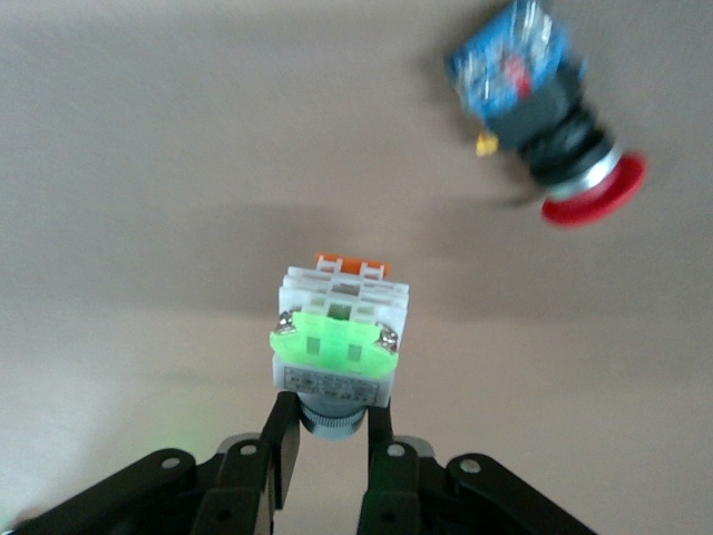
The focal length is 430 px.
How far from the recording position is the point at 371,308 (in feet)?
0.402

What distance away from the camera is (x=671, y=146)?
169mm

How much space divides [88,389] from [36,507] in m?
0.251

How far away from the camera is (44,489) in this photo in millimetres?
424

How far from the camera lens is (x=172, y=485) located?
103mm

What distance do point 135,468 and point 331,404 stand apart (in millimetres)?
56

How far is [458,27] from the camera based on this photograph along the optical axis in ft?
0.508

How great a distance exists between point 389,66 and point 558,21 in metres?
0.061

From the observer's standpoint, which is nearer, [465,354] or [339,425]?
[339,425]

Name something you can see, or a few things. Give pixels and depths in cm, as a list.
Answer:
- green button (337, 349): 12.4 cm

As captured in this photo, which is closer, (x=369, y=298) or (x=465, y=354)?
(x=369, y=298)

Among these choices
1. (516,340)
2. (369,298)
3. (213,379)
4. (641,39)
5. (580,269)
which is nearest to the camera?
(369,298)

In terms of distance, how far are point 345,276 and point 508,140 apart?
0.074m

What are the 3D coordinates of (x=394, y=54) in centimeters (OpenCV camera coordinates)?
(1.3, -8.3, 16.3)

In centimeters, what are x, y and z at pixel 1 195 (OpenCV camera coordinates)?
(-18.8, -4.0, 22.4)

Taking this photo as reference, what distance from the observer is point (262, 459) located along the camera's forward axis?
113 millimetres

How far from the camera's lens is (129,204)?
0.217m

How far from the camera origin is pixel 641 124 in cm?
16.5
